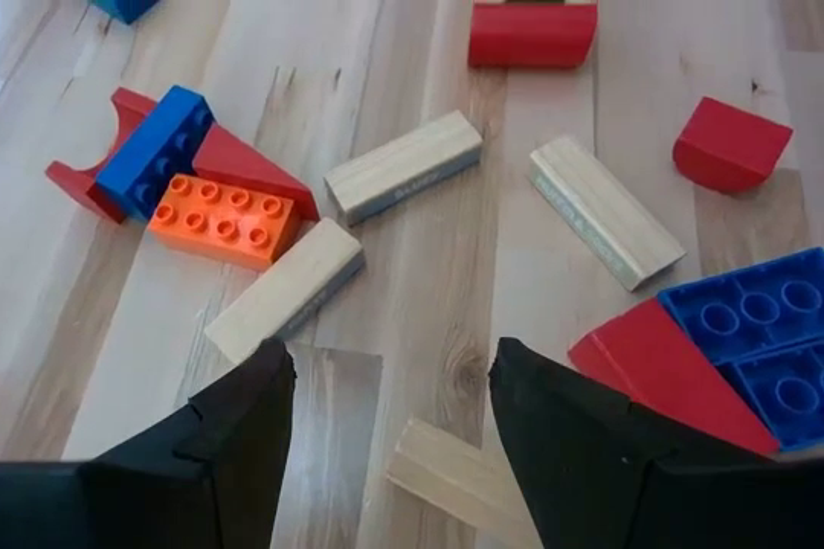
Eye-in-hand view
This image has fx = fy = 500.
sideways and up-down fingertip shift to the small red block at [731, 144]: right 0.16 m, then up 0.04 m
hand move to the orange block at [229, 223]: left 0.06 m, then up 0.00 m, then forward 0.12 m
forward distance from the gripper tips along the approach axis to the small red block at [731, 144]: 0.13 m
